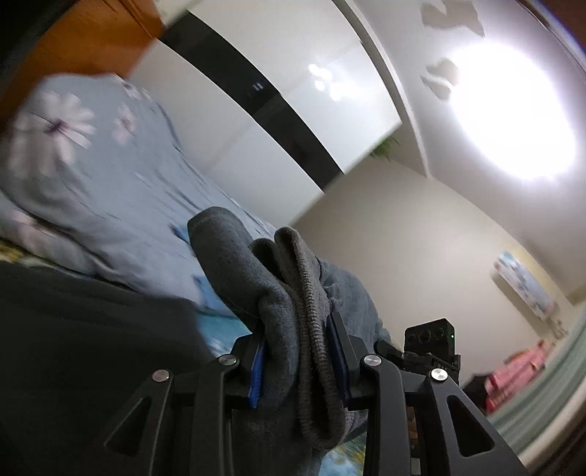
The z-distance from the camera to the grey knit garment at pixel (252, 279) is 0.099 m.
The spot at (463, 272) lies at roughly 2.040 m from the camera.
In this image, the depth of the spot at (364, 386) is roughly 0.068 m.
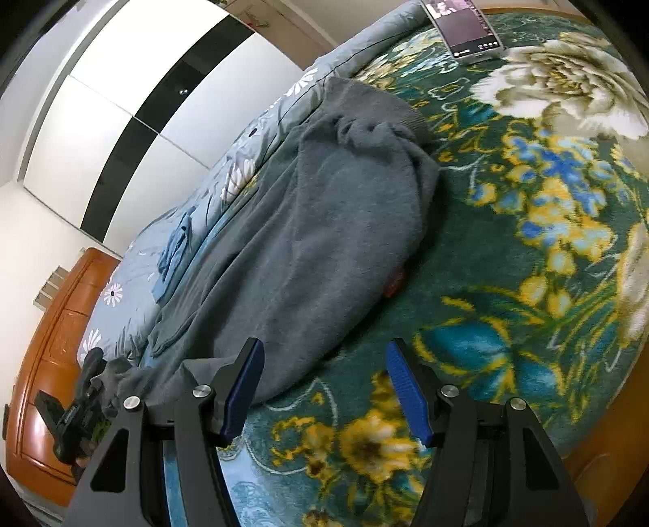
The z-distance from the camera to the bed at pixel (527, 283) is 0.089 m.
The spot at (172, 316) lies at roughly 0.518 m from the camera.
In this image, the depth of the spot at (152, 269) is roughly 1.060 m.
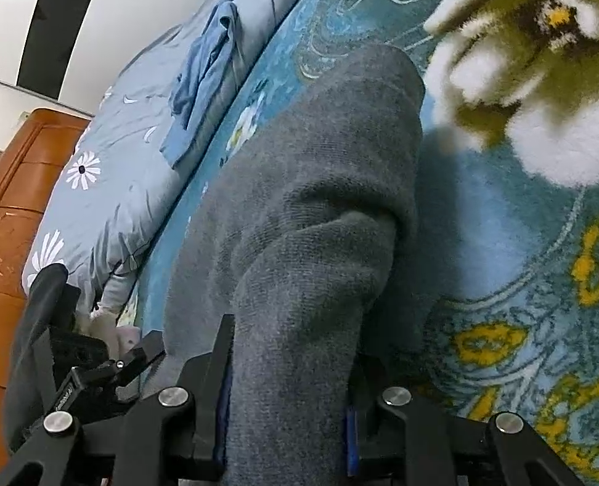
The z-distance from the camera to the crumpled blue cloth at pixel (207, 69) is 0.513 m.
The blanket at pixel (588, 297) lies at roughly 0.091 m from the camera.
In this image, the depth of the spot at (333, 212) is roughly 0.107 m.
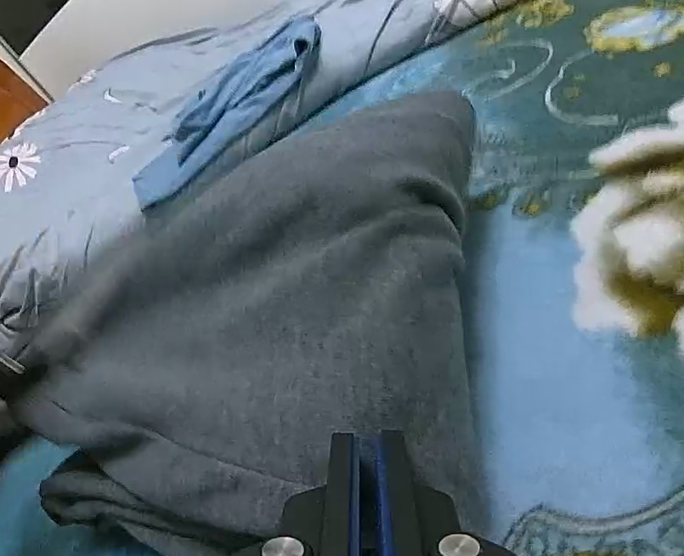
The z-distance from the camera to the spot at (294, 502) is 0.095 m.
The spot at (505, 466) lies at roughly 0.145 m from the camera.
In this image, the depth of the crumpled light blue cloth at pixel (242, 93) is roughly 0.538 m.
